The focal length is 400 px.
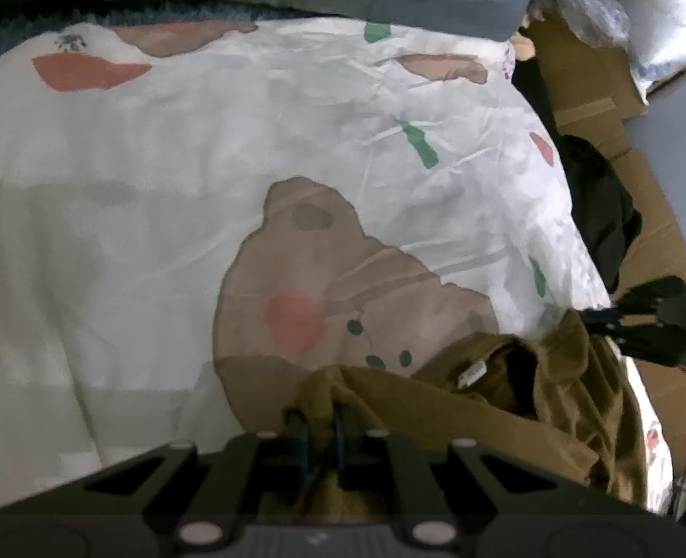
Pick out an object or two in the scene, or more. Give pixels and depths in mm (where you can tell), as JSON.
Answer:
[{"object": "olive-brown shirt", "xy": [509, 415]}, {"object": "black garment", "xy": [594, 211], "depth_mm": 624}, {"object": "white bedsheet", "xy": [106, 211], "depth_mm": 179}]

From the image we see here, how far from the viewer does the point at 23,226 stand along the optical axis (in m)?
0.141

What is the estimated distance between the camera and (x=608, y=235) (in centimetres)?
62.6

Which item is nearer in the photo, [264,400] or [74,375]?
[74,375]

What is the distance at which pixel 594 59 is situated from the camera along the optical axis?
0.623 metres

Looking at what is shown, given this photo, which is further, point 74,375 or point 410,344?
point 410,344

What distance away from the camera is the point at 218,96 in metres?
0.269

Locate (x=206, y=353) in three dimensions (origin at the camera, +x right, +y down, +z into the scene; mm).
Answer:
(-68, 37, 187)

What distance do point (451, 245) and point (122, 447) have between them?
0.292 metres

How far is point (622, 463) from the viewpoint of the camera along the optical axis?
344 mm

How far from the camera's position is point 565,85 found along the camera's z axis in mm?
692

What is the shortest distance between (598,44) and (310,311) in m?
0.838

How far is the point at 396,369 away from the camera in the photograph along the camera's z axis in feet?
0.831

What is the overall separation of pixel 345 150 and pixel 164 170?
0.158 metres

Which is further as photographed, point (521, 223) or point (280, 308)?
point (521, 223)

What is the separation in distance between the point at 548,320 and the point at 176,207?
402 millimetres

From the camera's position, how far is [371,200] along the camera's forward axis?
0.311 m

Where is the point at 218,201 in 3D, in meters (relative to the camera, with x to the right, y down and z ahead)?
(-0.074, -0.048, 0.230)
